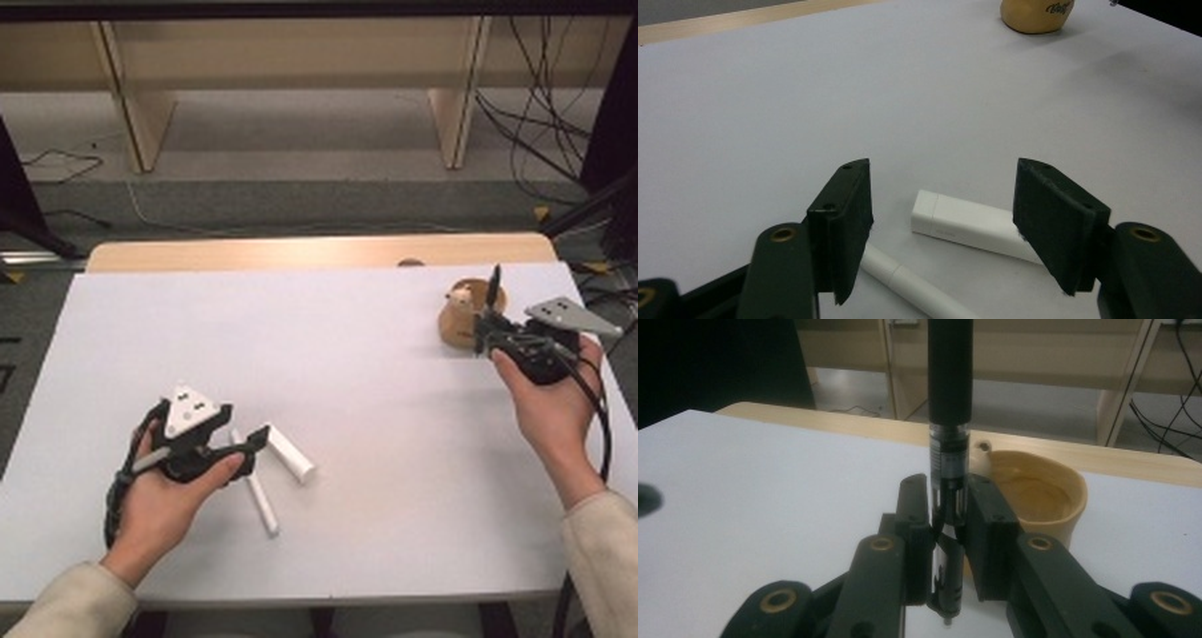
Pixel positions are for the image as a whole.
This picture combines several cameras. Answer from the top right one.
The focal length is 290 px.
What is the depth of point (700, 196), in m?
0.18
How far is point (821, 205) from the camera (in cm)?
7.1
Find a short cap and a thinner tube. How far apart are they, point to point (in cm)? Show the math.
Short cap: pixel (923, 211), depth ≈ 16.0 cm
Thinner tube: pixel (917, 286), depth ≈ 14.3 cm
Difference across the image ≈ 3.4 cm
Depth difference = 16.0 - 14.3 = 1.7 cm
Total distance = √(difference across the image² + depth difference²) = √(3.4² + 1.7²) = 3.8 cm
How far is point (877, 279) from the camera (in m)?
0.15
